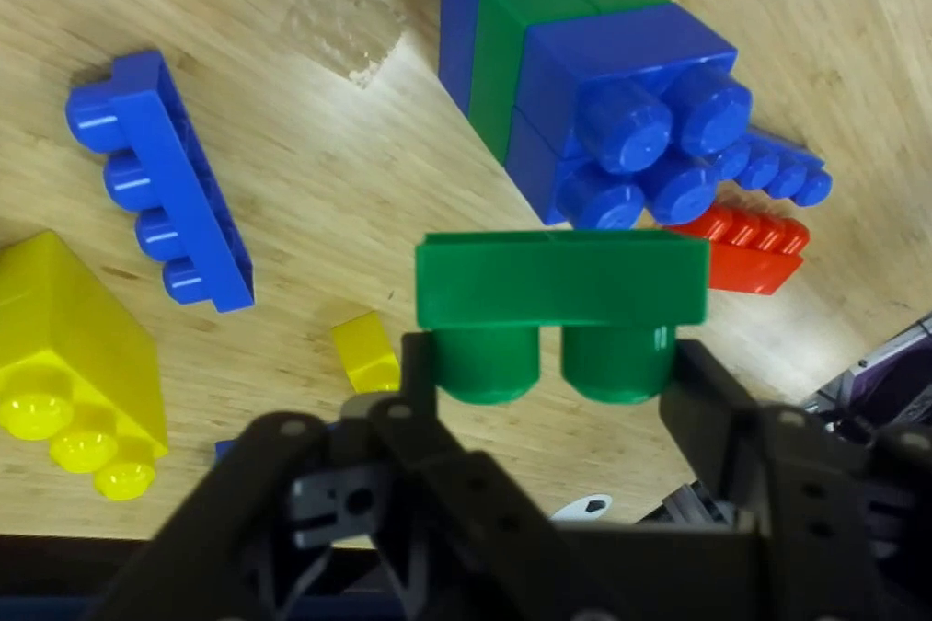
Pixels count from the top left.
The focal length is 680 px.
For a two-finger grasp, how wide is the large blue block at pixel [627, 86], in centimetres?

7.1

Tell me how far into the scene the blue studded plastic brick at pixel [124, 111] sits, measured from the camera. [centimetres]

25.2

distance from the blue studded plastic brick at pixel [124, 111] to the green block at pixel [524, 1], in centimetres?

15.4

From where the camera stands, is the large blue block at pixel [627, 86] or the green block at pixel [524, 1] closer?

large blue block

